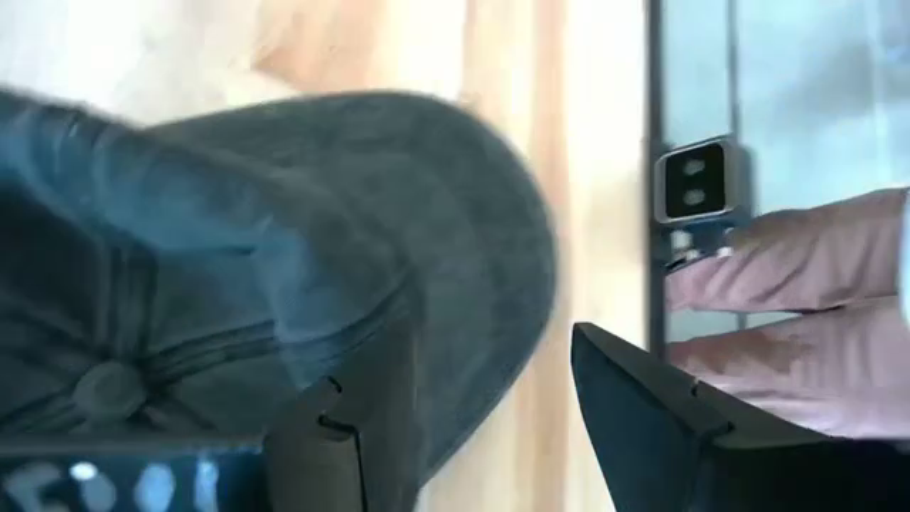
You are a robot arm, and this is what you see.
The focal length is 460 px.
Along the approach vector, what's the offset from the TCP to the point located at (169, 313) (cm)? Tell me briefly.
Still 3.4 cm.
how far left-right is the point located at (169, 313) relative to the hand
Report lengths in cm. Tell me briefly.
It comes to 10.3 cm left.
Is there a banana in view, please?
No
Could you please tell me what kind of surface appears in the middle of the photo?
A light wooden surface
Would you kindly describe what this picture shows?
A dark cap with a curved brim lies on a light wooden surface, with dark gripper jaws in the foreground and pinkish fabric and a small squarish device with a dark face on the right.
